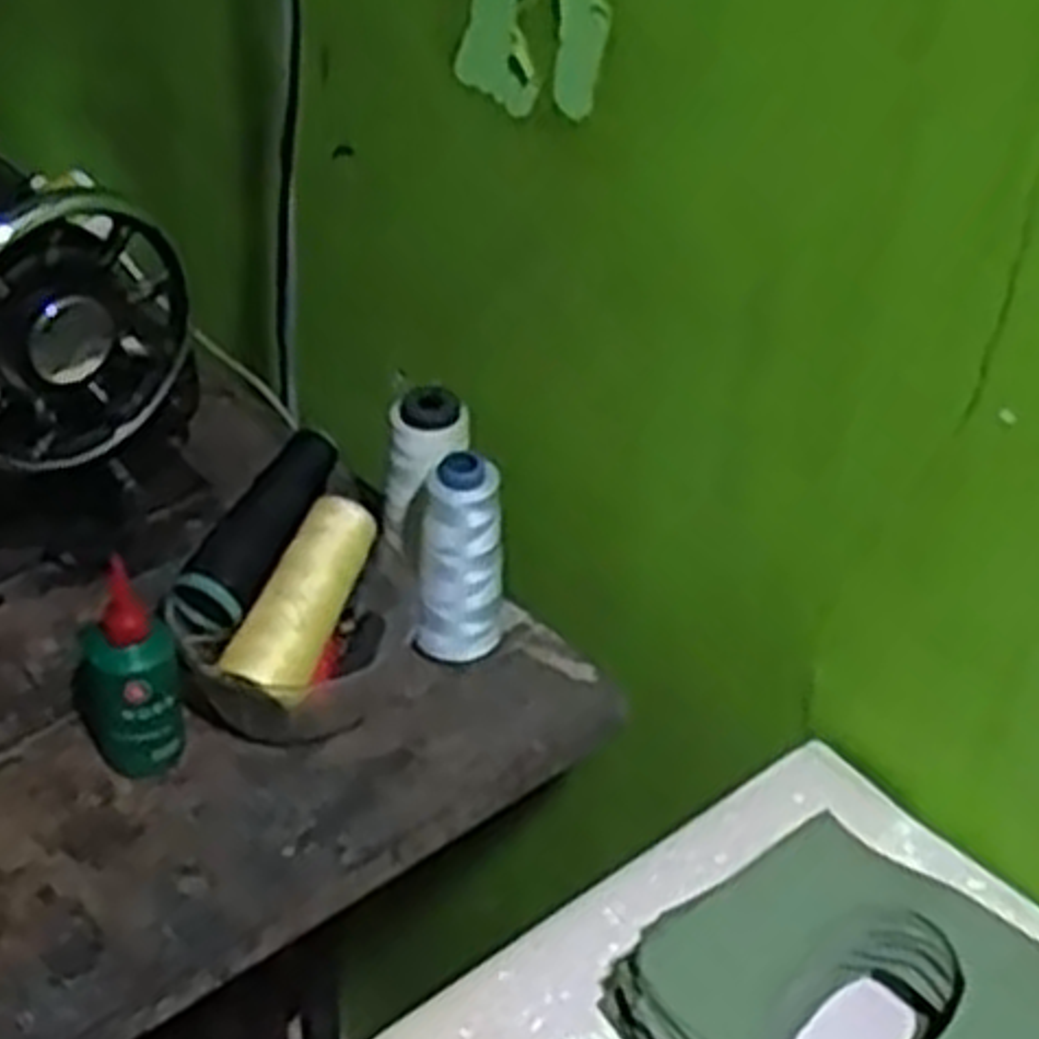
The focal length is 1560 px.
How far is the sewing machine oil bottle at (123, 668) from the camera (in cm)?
74.1
